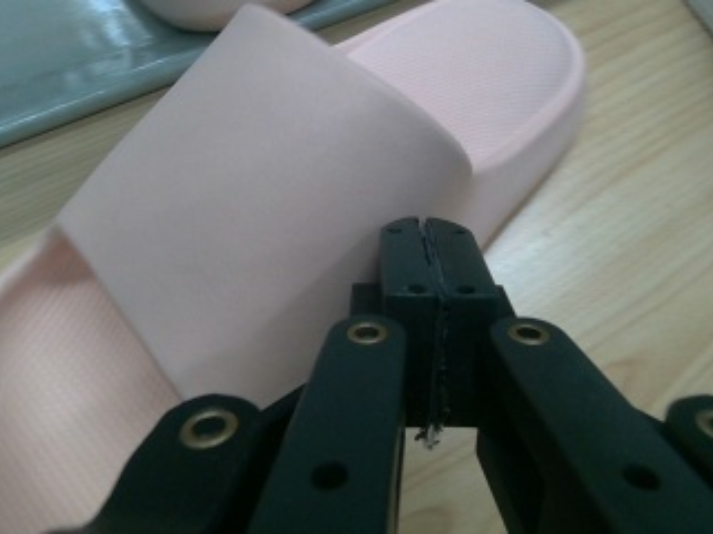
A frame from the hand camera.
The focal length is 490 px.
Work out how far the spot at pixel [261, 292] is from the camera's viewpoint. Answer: 5.0 inches.
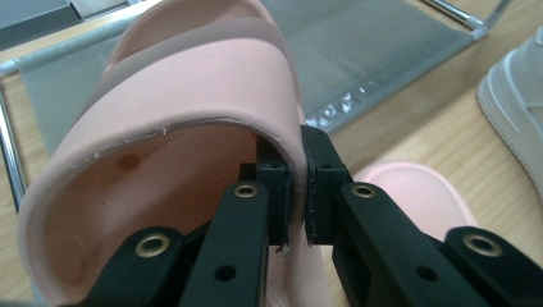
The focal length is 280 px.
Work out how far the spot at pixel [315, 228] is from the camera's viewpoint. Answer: 3.3 inches.
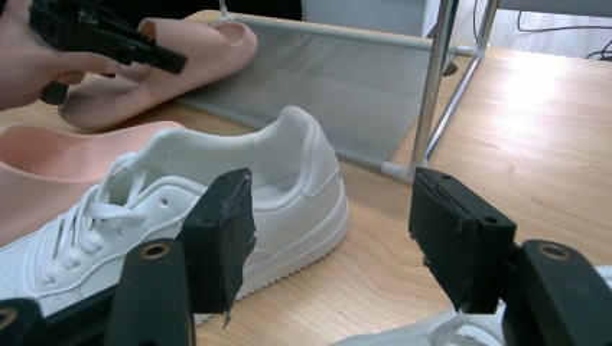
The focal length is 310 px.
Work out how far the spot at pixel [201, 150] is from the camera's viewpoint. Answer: 8.4 inches.
